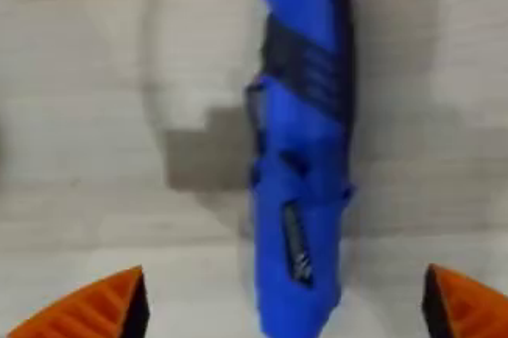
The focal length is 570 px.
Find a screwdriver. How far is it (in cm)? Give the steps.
Position in the image: (295, 169)
Edge pixels: (251, 179), (349, 179)
Size in the image = 349 - 251 = 98 px
Actual size ≈ 5.0 cm
Depth = focal length · actual size / size in the image = 570 · 5.0 / 98 = 29.1 cm
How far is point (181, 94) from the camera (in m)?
0.303
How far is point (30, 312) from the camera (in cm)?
35.9
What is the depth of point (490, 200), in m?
0.330
